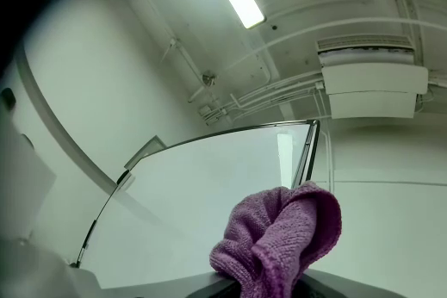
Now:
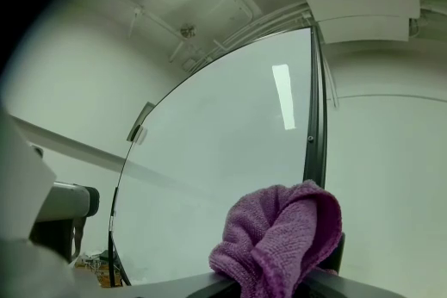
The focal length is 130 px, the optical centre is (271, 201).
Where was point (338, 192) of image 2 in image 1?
hidden
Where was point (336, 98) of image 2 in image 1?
[332, 182]
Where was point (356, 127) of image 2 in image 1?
[349, 220]
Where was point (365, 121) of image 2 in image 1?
[359, 213]
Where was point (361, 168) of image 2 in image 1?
[346, 269]
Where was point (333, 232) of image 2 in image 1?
on the gripper
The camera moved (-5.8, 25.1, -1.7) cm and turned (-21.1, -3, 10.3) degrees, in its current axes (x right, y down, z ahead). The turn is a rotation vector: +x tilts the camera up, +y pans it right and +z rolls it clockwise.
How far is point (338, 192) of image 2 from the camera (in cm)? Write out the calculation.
In image 1: hidden, so can't triangulate
Estimated depth ≈ 72.3 cm
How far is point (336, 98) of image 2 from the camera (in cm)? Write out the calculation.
In image 1: (332, 182)
Lens distortion: too large to triangulate
Estimated depth ≈ 79.9 cm
